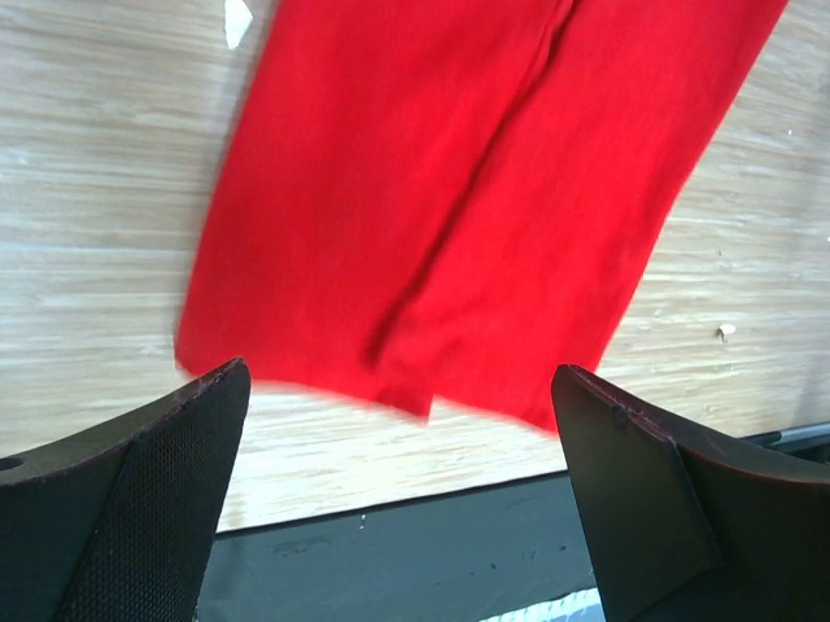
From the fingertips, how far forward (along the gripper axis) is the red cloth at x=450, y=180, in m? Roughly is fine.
0.11 meters forward.
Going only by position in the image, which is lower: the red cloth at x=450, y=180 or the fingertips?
The fingertips are lower in the image.
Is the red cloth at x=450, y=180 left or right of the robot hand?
Going by the photo, right.
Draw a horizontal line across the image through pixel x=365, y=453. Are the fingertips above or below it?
In the image, the fingertips are above pixel x=365, y=453.
